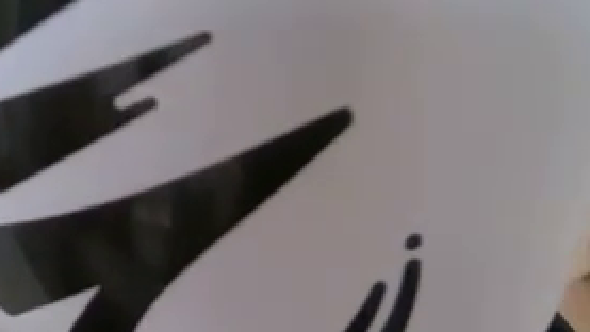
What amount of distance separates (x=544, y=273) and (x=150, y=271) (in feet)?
0.12

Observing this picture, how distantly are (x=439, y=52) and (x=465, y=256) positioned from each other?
0.02 meters

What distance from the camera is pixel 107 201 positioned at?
57 millimetres

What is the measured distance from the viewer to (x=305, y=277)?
0.06 meters

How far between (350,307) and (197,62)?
0.03m

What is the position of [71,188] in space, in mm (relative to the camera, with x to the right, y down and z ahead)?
(-19, 2, 57)

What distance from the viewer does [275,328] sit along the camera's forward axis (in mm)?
62

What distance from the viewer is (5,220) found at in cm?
6.1

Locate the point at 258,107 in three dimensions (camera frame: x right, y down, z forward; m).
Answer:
(-0.003, -0.004, 0.054)

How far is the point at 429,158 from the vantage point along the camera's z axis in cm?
5.8

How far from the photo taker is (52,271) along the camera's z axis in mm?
61

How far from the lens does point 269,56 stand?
53 millimetres

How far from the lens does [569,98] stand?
0.06 meters

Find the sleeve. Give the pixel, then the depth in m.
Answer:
(222, 137), 0.055 m
